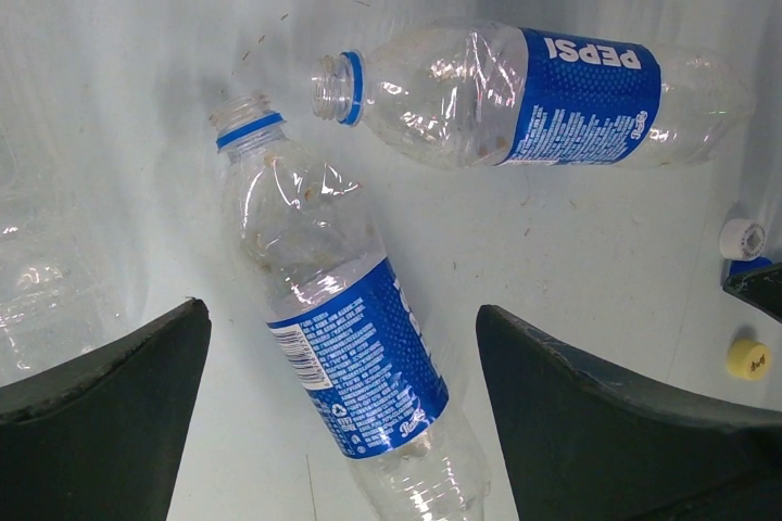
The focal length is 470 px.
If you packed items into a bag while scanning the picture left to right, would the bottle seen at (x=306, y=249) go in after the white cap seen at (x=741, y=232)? no
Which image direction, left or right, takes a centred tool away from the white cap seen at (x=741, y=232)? left
